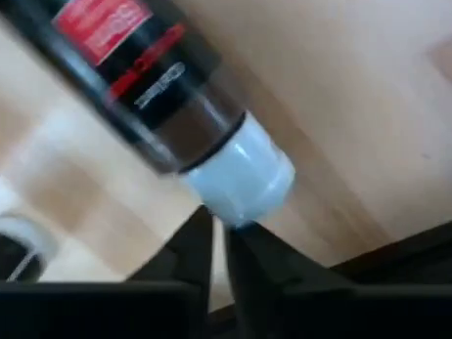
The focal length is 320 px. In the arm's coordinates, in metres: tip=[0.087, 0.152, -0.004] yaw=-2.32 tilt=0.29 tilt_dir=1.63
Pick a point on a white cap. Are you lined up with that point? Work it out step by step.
White cap: at (242, 182)
Spot straight below the gripper: (226, 198)
Offset right in the picture ~ 0.006 m
Offset up in the picture ~ 0.026 m
Picture right, in the arm's axes = (cos(yaw), sin(yaw)) = (cos(-2.32), sin(-2.32)) = (-0.681, -0.732)
Picture up, in the arm's axes = (-sin(yaw), cos(yaw)) = (0.732, -0.681)
Move = offset right * picture right + offset up * picture up = 0.006 * (-0.681, -0.732) + 0.026 * (0.732, -0.681) = (0.015, -0.022) m
Target = tip + move = (0.087, 0.152) + (0.015, -0.022) = (0.102, 0.130) m
Length of the move = sqrt(0.015**2 + (-0.022)**2) = 0.027 m
Lined up (within 0.02 m)? 0.027 >= 0.02, so no
